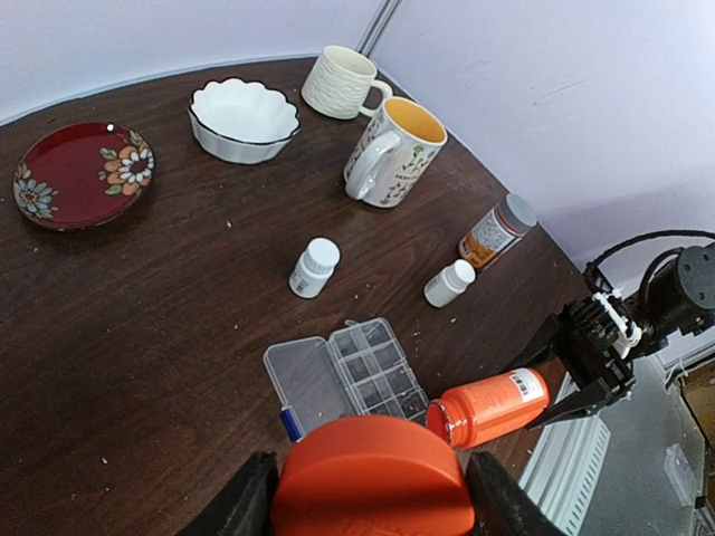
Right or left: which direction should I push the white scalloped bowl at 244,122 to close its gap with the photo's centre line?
right
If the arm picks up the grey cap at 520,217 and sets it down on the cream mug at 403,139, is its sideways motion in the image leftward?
yes
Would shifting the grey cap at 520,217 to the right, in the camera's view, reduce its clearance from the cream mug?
no
